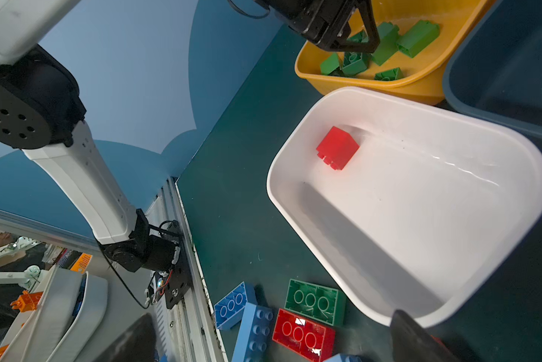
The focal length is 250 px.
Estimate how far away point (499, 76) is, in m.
0.247
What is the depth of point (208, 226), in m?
0.516
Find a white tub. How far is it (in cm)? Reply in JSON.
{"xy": [410, 223], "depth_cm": 25.3}
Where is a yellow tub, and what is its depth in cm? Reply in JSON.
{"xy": [447, 0], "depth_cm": 31.6}
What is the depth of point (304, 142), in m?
0.343
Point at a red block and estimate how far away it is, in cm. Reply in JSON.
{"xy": [308, 338], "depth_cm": 25.6}
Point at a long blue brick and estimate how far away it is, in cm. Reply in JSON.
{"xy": [253, 335], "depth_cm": 29.5}
